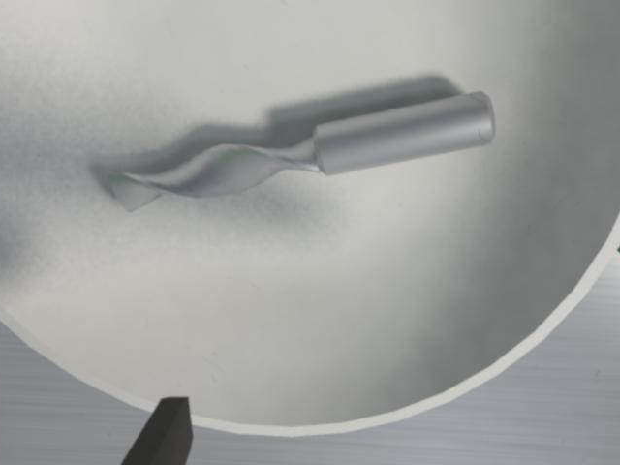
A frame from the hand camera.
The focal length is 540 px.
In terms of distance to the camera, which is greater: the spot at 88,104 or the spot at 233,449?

spot at 233,449

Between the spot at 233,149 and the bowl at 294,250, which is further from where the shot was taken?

bowl at 294,250

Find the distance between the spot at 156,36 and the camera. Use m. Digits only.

0.124

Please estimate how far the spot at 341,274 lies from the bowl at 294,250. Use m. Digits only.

0.014

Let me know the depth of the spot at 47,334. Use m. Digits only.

0.128

